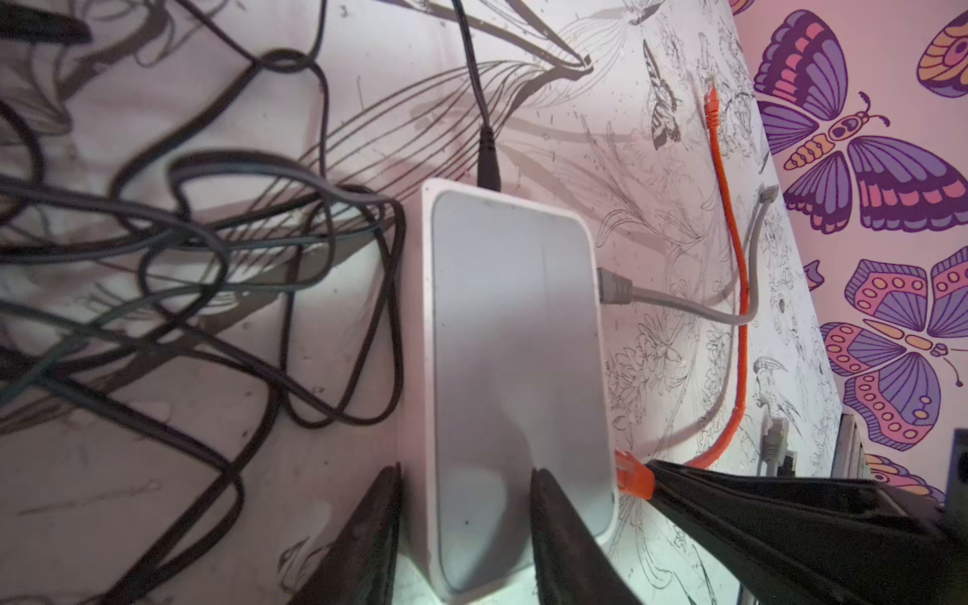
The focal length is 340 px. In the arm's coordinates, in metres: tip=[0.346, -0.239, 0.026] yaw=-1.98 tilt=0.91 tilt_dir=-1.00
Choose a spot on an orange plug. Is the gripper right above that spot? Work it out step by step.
Orange plug: at (637, 480)
Going straight down, the gripper lands at: (461, 492)
Gap right in the picture ~ 0.082 m
Gap up in the picture ~ -0.007 m (as if seen from straight overhead; perspective puts the point's pixel above the landing spot)
Picture right, in the arm's axes = (cos(yaw), sin(yaw)) = (cos(-1.98), sin(-1.98)) = (-0.398, -0.917)
Picture up, in the arm's axes = (-sin(yaw), cos(yaw)) = (0.917, -0.398)
Move = gap right * picture right + gap up * picture up = 0.082 * (-0.398, -0.917) + (-0.007) * (0.917, -0.398) = (-0.039, -0.072) m
Goal = tip + move = (0.346, -0.239) + (-0.039, -0.072) = (0.307, -0.311) m
Length of the move = sqrt((-0.039)**2 + (-0.072)**2) = 0.082 m
Lined up (within 0.02 m)? 0.082 >= 0.02, so no
